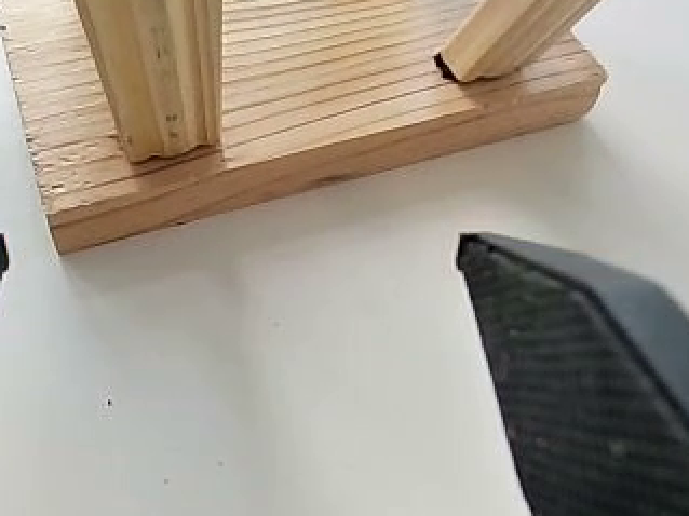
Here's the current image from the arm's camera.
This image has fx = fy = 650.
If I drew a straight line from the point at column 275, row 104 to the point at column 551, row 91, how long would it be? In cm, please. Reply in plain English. The segment joining the point at column 275, row 104 and the point at column 551, row 91 has a length of 10.1 cm.
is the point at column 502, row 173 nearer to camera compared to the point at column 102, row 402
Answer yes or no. no
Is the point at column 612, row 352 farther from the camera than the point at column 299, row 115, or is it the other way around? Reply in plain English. Of the point at column 612, row 352 and the point at column 299, row 115, the more distant from the viewpoint is the point at column 299, row 115.
